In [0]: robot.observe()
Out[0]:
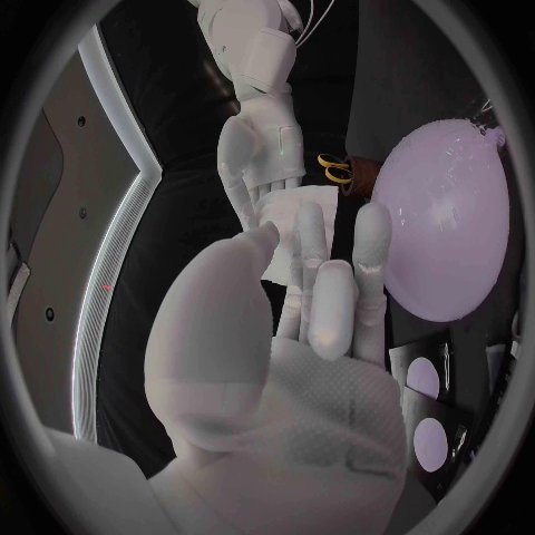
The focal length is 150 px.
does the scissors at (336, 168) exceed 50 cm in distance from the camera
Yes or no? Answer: No
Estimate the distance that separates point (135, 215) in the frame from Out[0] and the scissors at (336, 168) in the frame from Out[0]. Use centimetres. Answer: 160.4 cm
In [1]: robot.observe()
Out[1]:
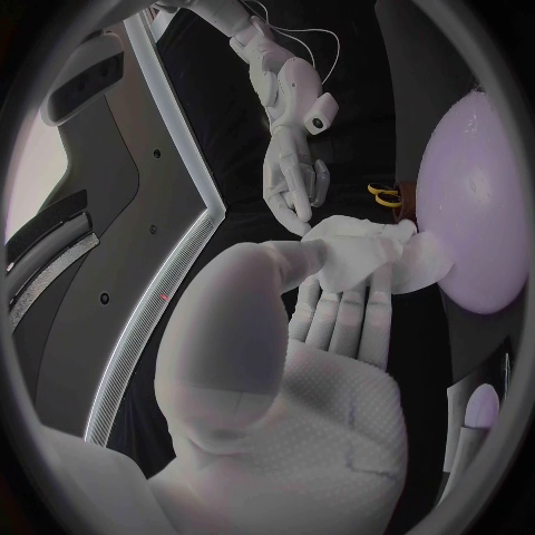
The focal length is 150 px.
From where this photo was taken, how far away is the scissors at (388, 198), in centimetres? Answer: 27.8 cm
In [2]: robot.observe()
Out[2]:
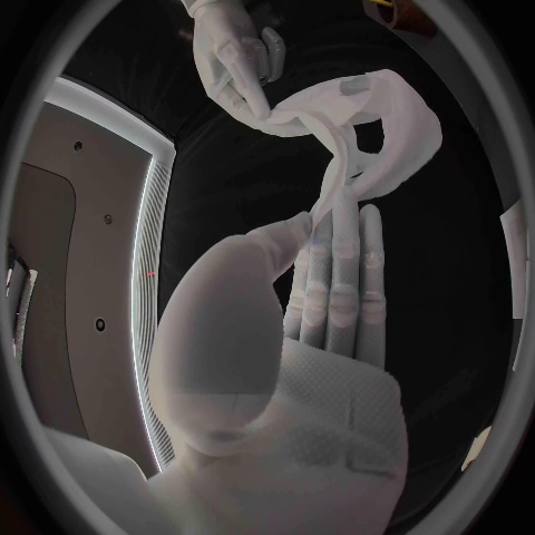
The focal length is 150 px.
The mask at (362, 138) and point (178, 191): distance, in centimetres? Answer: 127.7 cm
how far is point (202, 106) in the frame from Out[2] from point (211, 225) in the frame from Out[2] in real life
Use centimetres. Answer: 91.3 cm
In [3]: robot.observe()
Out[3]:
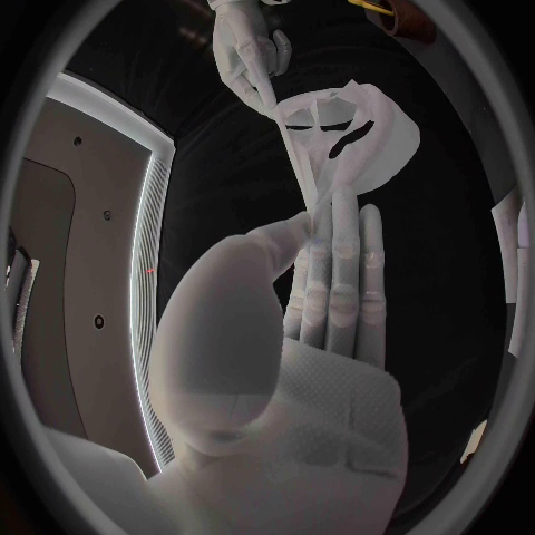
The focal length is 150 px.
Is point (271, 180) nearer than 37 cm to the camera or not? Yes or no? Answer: No
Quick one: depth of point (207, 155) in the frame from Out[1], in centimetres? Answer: 135.8 cm
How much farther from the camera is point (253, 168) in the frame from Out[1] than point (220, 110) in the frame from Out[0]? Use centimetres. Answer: 42.9 cm
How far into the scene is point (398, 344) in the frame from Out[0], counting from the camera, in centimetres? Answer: 23.6 cm
